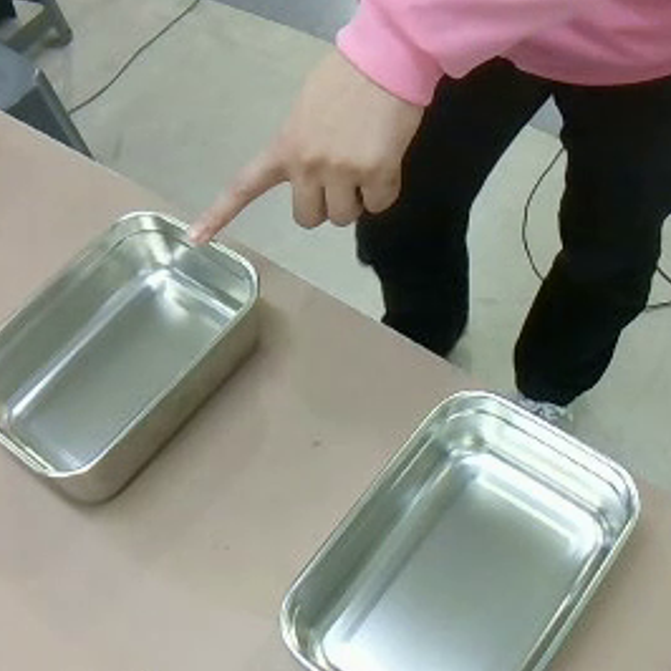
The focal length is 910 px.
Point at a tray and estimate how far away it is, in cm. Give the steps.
Pixel: (87, 379)
Edge pixels: (15, 452), (220, 247)
Apparent size = sqrt((220 - 15)^2 + (452 - 247)^2) = 290 px
Real size: about 18.9 cm
Depth = focal length * real size / apparent size = 910 * 18.9 / 290 = 59.3 cm
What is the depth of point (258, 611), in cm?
51.1
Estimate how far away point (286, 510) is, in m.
0.54
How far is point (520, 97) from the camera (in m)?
0.96
